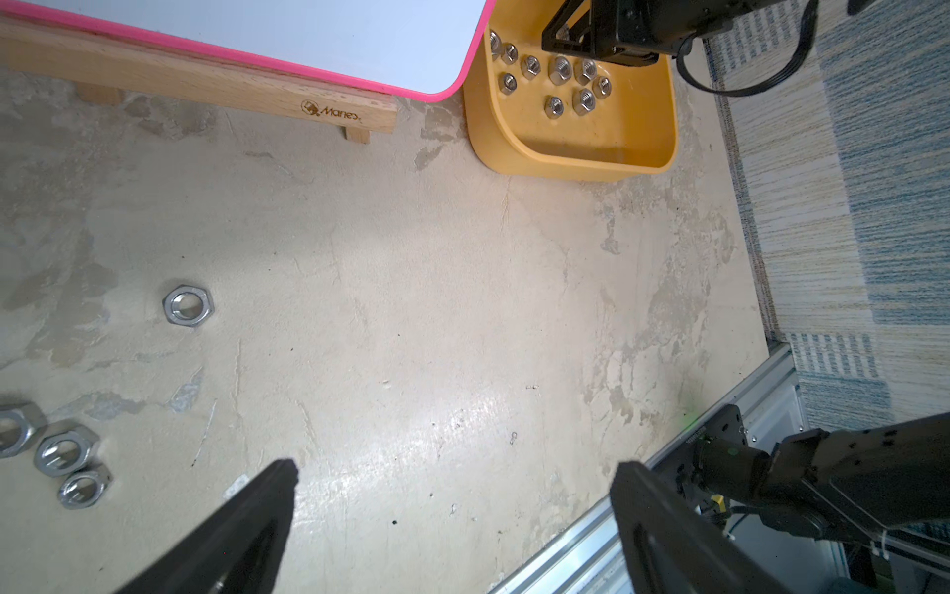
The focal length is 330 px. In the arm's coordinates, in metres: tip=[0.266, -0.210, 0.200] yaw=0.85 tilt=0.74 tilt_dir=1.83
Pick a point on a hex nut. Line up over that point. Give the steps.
Hex nut: pixel (84, 487)
Where the gripper would land: (352, 387)
Gap right in the picture ~ -0.145 m
Gap up in the picture ~ -0.042 m
Picture right, in the arm's axes = (cos(yaw), sin(yaw)) = (cos(0.85), sin(0.85)) = (0.660, 0.751)
Picture up, in the arm's axes = (-sin(yaw), cos(yaw)) = (-0.751, 0.660)
Move = gap right * picture right + gap up * picture up = -0.145 * (0.660, 0.751) + (-0.042) * (-0.751, 0.660) = (-0.064, -0.137) m
Goal = tip + move = (0.266, -0.210) + (-0.064, -0.137) = (0.202, -0.347) m
Length of the move = sqrt((-0.064)**2 + (-0.137)**2) = 0.151 m
Lined up before the move (within 0.02 m)? 0.151 >= 0.02, so no
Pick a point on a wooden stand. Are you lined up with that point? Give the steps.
Wooden stand: pixel (107, 65)
Where the gripper would land: (352, 387)
Gap right in the picture ~ -0.134 m
Gap up in the picture ~ 0.163 m
Picture right, in the arm's axes = (cos(yaw), sin(yaw)) = (cos(0.85), sin(0.85)) = (0.660, 0.751)
Picture up, in the arm's axes = (-sin(yaw), cos(yaw)) = (-0.751, 0.660)
Move = gap right * picture right + gap up * picture up = -0.134 * (0.660, 0.751) + 0.163 * (-0.751, 0.660) = (-0.211, 0.007) m
Goal = tip + move = (0.266, -0.210) + (-0.211, 0.007) = (0.055, -0.203) m
Length of the move = sqrt((-0.211)**2 + 0.007**2) = 0.211 m
Lined up (within 0.02 m)? 0.211 >= 0.02, so no
